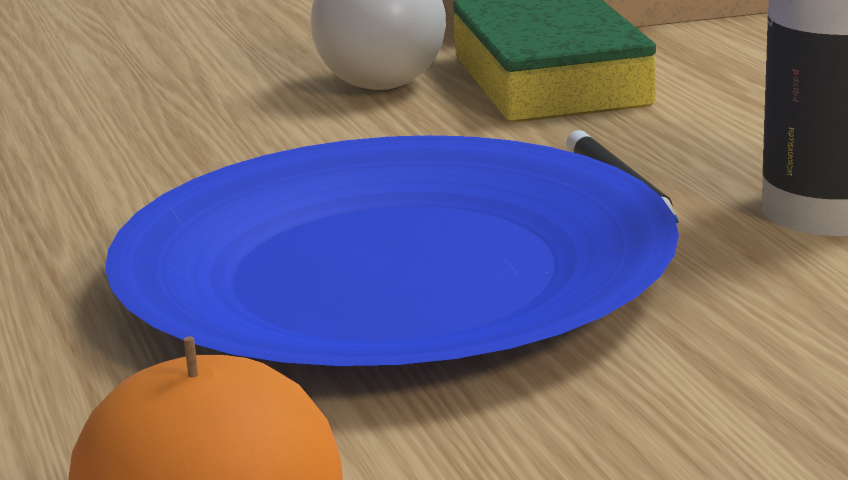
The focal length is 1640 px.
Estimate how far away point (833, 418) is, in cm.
50.1
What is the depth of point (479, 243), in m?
0.63
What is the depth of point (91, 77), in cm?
86.2
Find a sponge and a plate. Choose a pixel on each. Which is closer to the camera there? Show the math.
Sponge: at (554, 57), depth ≈ 75.3 cm
Plate: at (392, 250), depth ≈ 62.5 cm
Compare the depths: 62.5 < 75.3
Closer: plate
